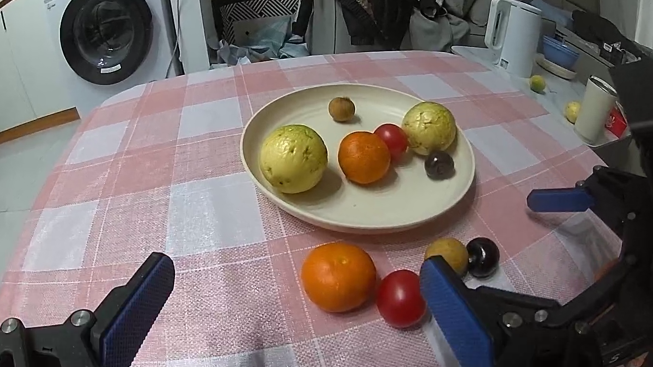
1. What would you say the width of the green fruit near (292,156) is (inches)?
1.8 inches
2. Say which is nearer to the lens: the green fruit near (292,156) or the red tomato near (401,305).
The red tomato
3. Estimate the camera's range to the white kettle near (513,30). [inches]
26.0 inches
